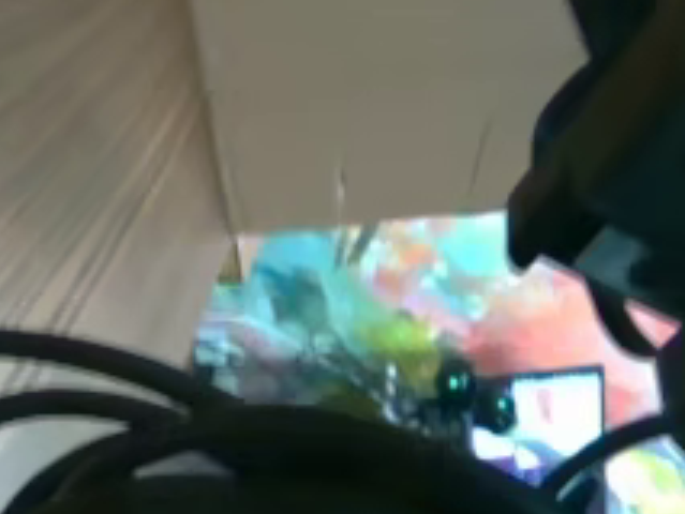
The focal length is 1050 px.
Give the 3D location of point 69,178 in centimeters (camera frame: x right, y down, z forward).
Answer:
(-15.3, -4.4, 56.8)

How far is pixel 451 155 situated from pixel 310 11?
0.171m

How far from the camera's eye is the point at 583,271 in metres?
0.161

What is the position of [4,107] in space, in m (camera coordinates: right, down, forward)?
(-0.164, -0.073, 0.489)

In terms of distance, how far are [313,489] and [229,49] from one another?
0.811 meters

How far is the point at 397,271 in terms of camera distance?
8.798ft

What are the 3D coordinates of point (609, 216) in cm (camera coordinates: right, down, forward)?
(3.6, -0.6, 15.3)

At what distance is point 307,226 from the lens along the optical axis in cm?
95.5

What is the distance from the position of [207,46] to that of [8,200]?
0.424 m

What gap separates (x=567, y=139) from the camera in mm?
156

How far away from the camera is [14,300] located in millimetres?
491

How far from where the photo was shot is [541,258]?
6.34 inches

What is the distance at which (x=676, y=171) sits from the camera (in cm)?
14.5

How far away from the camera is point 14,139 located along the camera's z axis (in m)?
0.501

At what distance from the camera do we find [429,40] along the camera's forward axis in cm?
86.7

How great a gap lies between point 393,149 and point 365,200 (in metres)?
0.055
